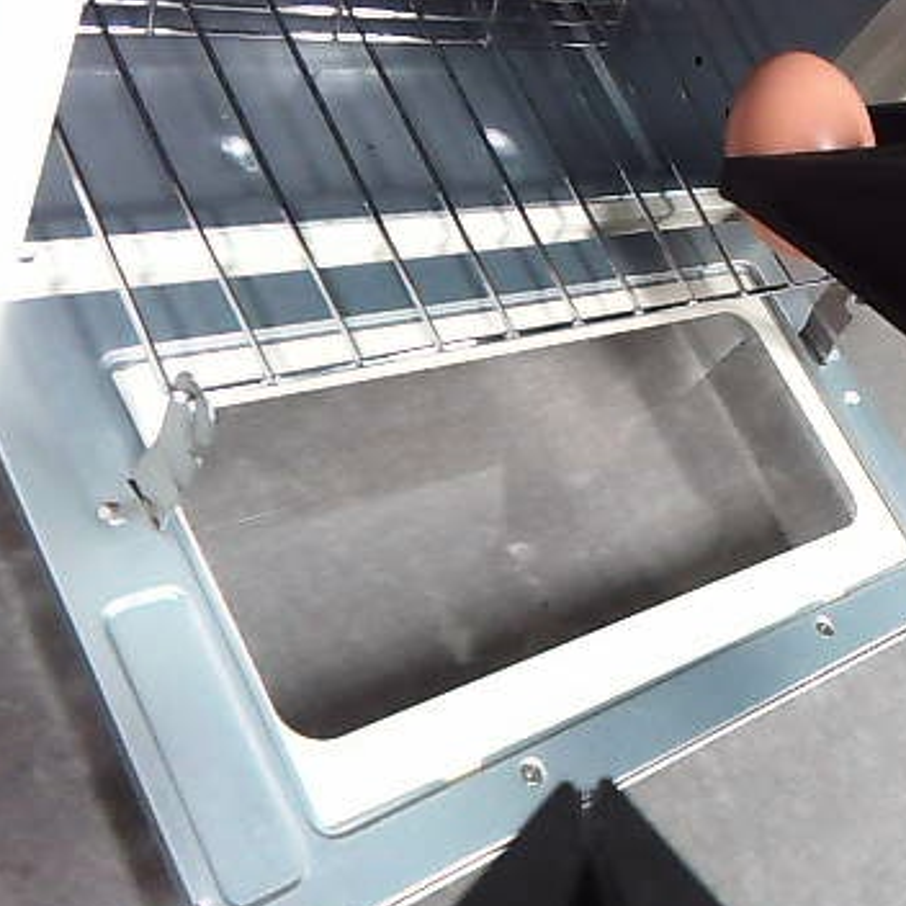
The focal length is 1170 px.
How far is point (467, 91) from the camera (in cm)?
41.3
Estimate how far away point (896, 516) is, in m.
0.42
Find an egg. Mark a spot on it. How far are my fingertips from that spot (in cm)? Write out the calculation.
Where the fingertips would meet: pixel (598, 812), depth ≈ 12.3 cm
Egg: pixel (801, 104), depth ≈ 33.7 cm
Forward = object depth - fingertip depth = 33.7 - 12.3 = 21.4 cm
Right of the fingertips ≈ 6.0 cm
Down from the fingertips ≈ -15.3 cm
Straight-line distance = √(forward² + right² + down²) = √(21.4² + 6.0² + (-15.3)²) = 27.0 cm
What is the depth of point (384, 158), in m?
0.38
